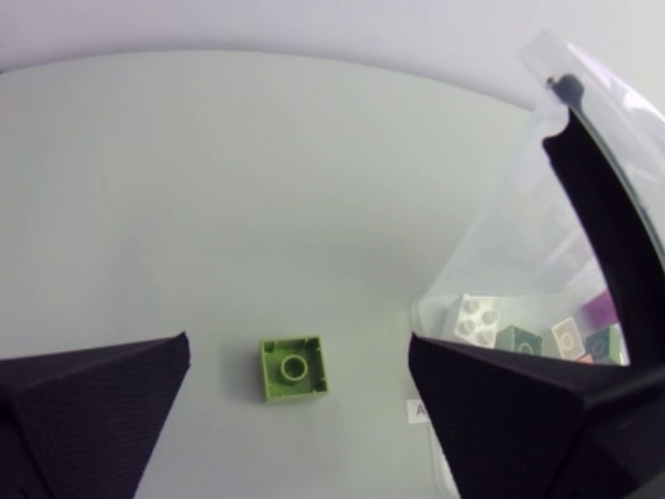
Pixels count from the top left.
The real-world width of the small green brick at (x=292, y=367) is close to 3.1 centimetres.
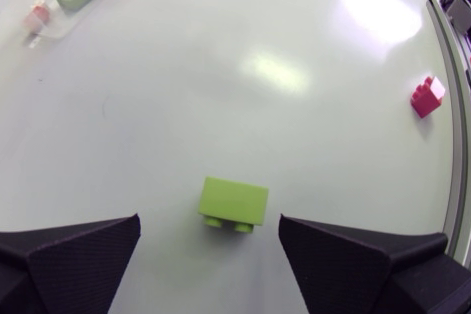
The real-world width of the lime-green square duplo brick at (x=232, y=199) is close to 1.8 centimetres.
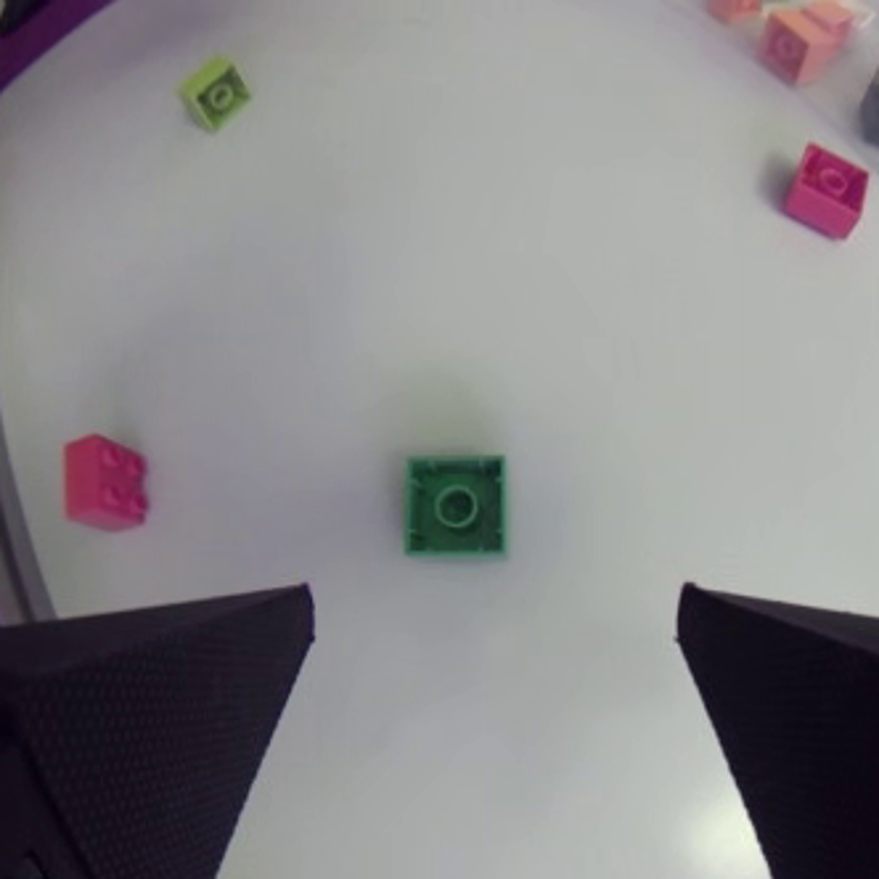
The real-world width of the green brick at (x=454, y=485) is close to 3.2 centimetres.
